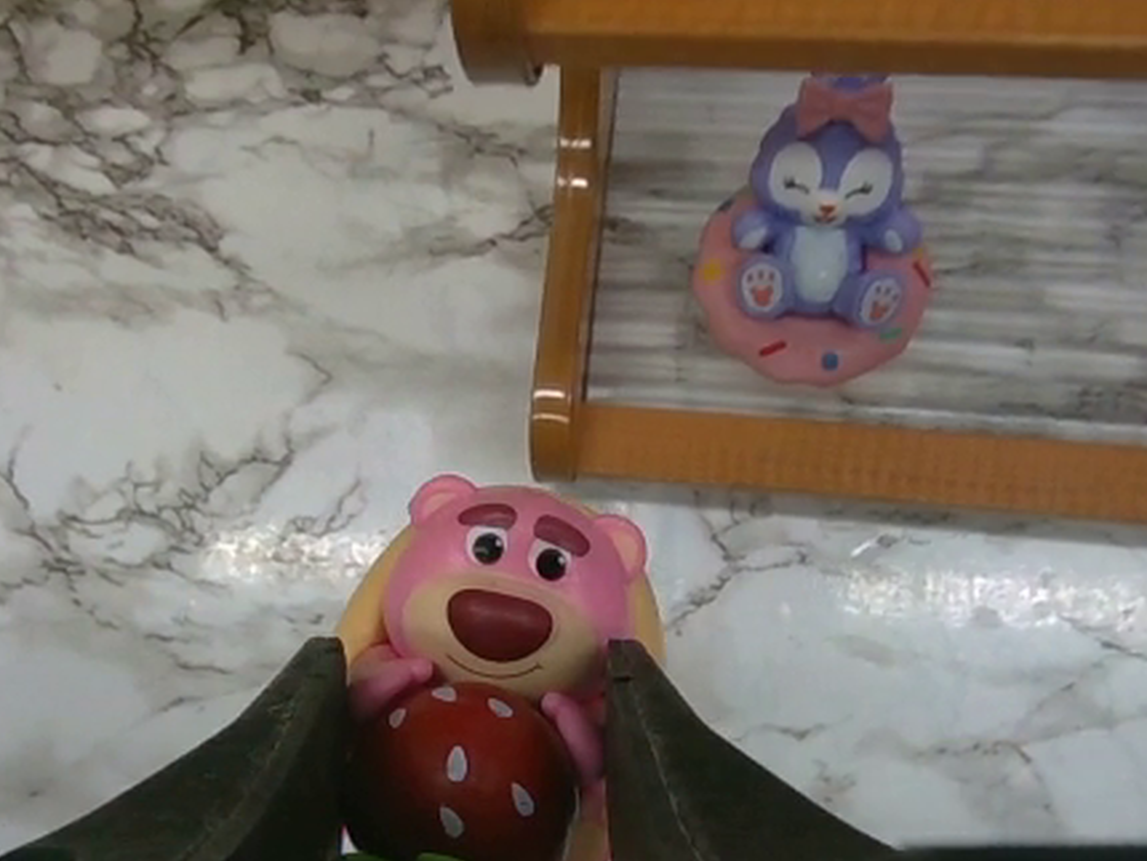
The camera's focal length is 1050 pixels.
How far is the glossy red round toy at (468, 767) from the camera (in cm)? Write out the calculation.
Real size ~ 2.2 cm
Edges: (440, 854), (494, 689)
Size in pixels = sqrt((494 - 440)**2 + (854 - 689)**2) = 174 px
Distance from the camera = focal length * real size / size in pixels = 1050 * 2.2 / 174 = 13.3 cm
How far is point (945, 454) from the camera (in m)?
0.276
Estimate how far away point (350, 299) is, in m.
0.333
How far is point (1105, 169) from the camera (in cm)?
30.7
